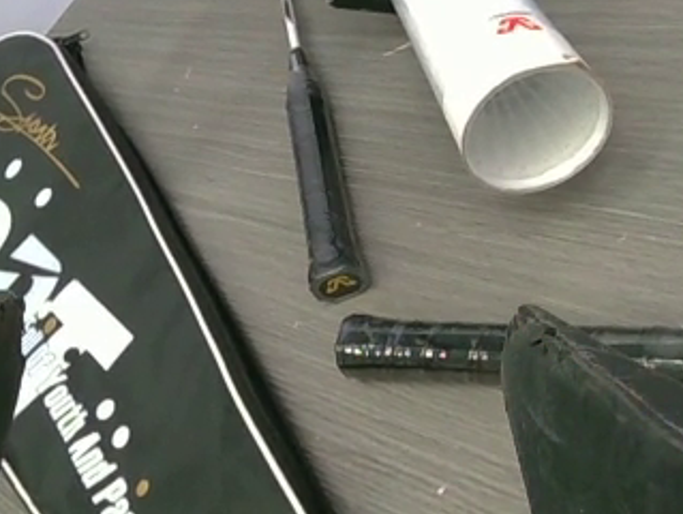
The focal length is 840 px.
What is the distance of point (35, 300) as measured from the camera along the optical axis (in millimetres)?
544

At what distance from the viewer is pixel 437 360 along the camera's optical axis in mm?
379

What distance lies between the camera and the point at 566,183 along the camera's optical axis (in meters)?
0.427

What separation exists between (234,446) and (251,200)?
0.178m

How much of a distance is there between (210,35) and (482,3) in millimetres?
319

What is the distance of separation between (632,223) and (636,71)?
96mm

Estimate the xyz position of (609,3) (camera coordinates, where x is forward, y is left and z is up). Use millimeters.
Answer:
(481, -151, 144)

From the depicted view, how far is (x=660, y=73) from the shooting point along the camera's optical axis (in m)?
0.439

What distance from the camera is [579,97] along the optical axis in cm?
37.8

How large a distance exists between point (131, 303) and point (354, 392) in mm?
160

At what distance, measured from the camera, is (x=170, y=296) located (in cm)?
48.5

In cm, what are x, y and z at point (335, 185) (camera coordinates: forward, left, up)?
(47.4, 0.4, 4.1)

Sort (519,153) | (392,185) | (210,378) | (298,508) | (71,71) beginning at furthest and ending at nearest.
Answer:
(71,71)
(392,185)
(210,378)
(519,153)
(298,508)

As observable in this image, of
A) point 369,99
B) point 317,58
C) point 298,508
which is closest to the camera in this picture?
point 298,508

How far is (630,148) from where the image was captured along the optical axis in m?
0.422

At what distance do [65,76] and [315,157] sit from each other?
0.956 ft

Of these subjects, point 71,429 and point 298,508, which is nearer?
point 298,508

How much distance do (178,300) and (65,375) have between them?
0.085 meters

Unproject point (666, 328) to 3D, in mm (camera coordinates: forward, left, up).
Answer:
(346, -129, -28)

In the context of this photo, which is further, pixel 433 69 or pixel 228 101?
pixel 228 101

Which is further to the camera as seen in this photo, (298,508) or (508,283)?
(508,283)

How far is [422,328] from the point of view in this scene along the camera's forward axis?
39.0 centimetres

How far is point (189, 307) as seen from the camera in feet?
1.544
